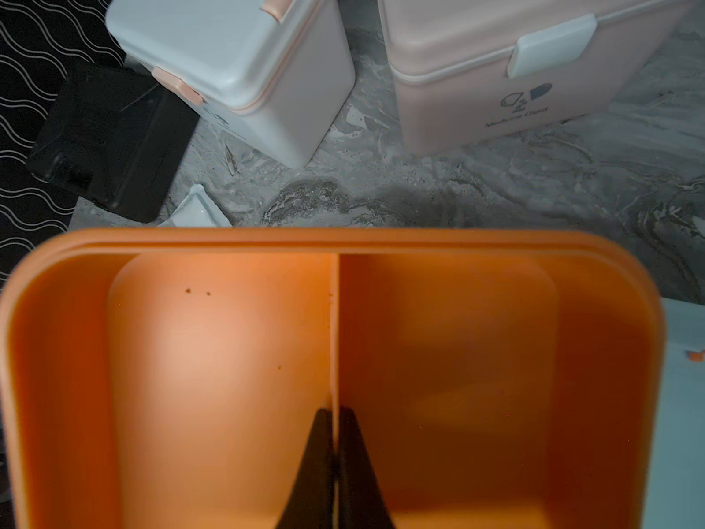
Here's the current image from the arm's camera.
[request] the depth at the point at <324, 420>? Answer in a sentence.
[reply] The point at <324, 420> lies at roughly 8.6 centimeters from the camera.
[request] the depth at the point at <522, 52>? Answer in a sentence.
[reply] The point at <522, 52> lies at roughly 21.2 centimeters from the camera.
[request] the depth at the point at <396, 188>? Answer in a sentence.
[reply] The point at <396, 188> lies at roughly 35.4 centimeters from the camera.
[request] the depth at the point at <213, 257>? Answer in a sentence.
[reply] The point at <213, 257> lies at roughly 10.4 centimeters from the camera.
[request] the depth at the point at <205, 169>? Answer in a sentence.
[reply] The point at <205, 169> lies at roughly 42.5 centimeters from the camera.
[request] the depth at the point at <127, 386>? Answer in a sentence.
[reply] The point at <127, 386> lies at roughly 10.5 centimeters from the camera.
